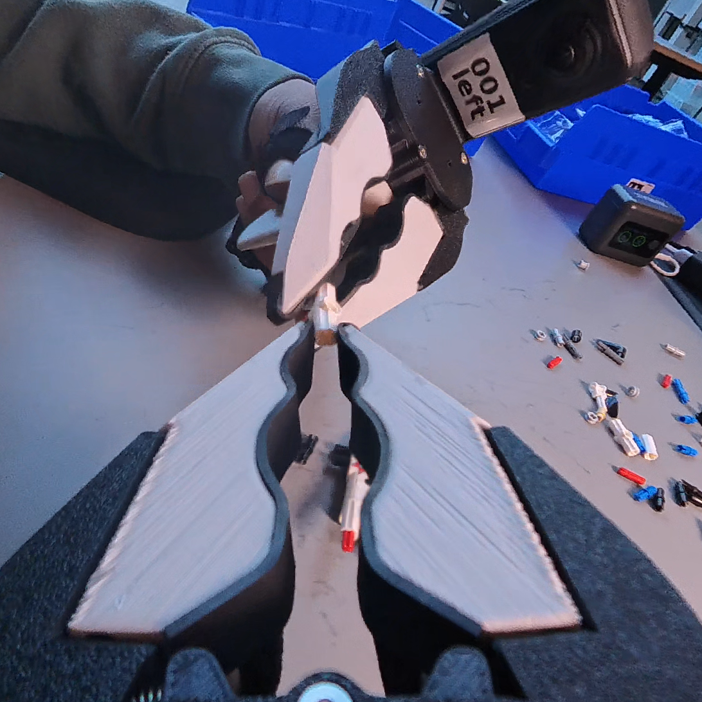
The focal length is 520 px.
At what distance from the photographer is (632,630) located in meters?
0.063

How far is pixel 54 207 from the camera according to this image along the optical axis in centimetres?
30.2

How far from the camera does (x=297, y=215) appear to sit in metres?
0.168

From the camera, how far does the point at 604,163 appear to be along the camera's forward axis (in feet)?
2.062

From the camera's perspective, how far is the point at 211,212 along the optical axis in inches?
13.09

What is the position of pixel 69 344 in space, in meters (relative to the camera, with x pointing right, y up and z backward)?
(-0.131, 0.002, -0.234)

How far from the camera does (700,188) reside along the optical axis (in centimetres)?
68.6

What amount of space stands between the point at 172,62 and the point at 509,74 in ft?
0.570

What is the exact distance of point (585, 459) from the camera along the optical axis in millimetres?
307

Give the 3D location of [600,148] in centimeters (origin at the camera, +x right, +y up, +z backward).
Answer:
(27.5, 22.4, -61.0)

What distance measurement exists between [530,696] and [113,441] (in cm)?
19.2

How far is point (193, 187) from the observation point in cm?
33.4

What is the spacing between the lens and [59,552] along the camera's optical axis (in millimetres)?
69

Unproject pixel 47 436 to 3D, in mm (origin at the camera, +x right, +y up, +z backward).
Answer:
(-122, -35, -198)
